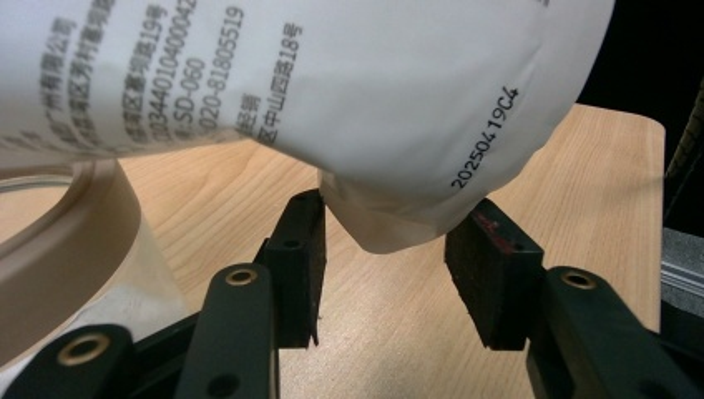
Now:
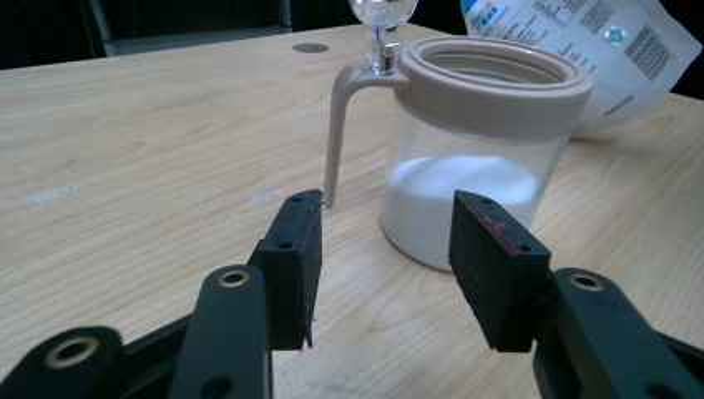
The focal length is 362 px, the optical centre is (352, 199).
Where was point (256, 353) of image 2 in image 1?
on the gripper
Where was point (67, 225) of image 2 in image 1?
out of view
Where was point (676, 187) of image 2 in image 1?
hidden
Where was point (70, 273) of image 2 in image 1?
out of view
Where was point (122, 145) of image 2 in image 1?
out of view
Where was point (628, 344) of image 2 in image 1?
on the gripper
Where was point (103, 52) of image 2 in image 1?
out of view
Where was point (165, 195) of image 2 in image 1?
out of view
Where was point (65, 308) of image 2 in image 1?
out of view
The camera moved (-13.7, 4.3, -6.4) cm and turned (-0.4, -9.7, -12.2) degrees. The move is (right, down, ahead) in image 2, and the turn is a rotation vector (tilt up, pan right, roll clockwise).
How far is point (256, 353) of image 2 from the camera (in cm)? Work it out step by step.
Match in image 1: it moves with the camera, so can't triangulate
Depth by eye ≈ 5.2 cm
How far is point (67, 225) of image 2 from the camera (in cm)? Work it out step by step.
Match in image 1: out of view, so can't triangulate
Depth by eye ≈ 19.3 cm
